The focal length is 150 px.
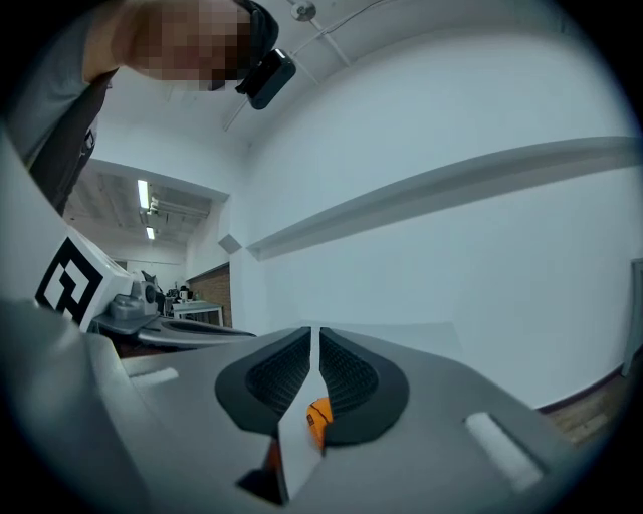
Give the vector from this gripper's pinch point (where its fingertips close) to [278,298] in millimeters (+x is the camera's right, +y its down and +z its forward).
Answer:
(-372, 364, 1232)

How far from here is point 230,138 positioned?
5.284 ft

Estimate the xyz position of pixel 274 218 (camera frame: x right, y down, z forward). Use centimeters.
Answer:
(-37.8, -29.5, 122.3)

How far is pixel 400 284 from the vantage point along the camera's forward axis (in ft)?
2.436

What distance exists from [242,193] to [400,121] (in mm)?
1698

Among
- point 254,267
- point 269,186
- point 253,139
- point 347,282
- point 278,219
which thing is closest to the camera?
point 347,282

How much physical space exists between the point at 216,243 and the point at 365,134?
2.714 meters

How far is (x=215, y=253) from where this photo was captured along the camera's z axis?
2366 mm

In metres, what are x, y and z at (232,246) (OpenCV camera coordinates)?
(-0.983, -0.079, 1.570)

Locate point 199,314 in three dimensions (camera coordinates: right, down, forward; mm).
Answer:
(-3424, 1744, 3472)

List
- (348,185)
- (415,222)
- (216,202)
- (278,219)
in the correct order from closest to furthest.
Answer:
(415,222) < (348,185) < (278,219) < (216,202)

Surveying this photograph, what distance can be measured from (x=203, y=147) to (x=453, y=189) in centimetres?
238.0

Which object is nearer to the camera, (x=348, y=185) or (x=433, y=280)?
(x=433, y=280)

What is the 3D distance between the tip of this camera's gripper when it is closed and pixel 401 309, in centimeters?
79.7

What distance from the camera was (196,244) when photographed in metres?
3.698

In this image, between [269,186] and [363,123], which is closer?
[363,123]

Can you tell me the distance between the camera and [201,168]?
50.94 inches

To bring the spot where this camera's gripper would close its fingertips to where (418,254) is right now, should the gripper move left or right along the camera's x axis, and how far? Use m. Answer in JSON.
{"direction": "right", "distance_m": 0.514}

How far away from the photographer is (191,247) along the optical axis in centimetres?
429.8

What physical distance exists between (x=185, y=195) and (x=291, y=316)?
12.195ft

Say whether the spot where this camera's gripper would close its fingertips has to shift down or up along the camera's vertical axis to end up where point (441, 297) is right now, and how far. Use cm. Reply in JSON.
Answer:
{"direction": "down", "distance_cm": 16.3}

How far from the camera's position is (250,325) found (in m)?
1.360

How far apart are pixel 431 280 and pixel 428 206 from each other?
385mm

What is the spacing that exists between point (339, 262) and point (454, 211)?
2.384 feet

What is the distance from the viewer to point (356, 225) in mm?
937

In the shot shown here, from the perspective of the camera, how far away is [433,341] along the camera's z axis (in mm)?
454

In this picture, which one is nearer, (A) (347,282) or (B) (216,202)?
(A) (347,282)
